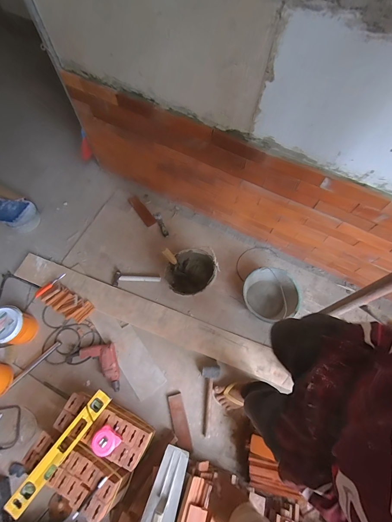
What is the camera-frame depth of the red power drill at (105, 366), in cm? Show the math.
Edge pixels: (113, 343), (113, 390)
Actual span parallel to the image plane ≈ 22.2 cm
Span in the image = 390 − 343 = 47 px
Focal length ≈ 260 px
Depth = focal length × actual span / span in the image = 260 × 22.2 / 47 = 122.8 cm
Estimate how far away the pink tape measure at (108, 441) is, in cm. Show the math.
Edge pixels: (118, 427), (93, 453)
Actual span parallel to the image plane ≈ 12.9 cm
Span in the image = √((118 − 93)² + (453 − 427)²) = 36 px
Depth = focal length × actual span / span in the image = 260 × 12.9 / 36 = 93.2 cm
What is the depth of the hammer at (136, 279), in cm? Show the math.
Edge pixels: (112, 278), (161, 278)
Actual span parallel to the image plane ≈ 26.2 cm
Span in the image = 161 − 112 = 49 px
Depth = focal length × actual span / span in the image = 260 × 26.2 / 49 = 139.0 cm
